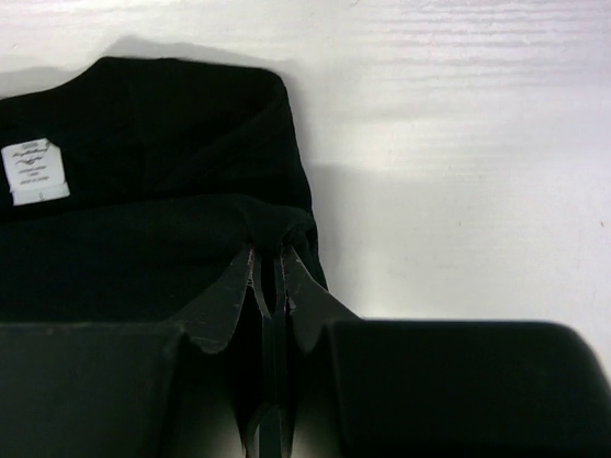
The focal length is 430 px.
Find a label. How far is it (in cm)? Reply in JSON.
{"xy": [34, 170], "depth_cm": 21.4}
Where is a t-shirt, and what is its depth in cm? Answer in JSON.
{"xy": [138, 218], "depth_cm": 20.5}
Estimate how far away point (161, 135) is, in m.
0.19
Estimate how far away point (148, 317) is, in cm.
21.6
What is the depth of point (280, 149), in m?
0.19
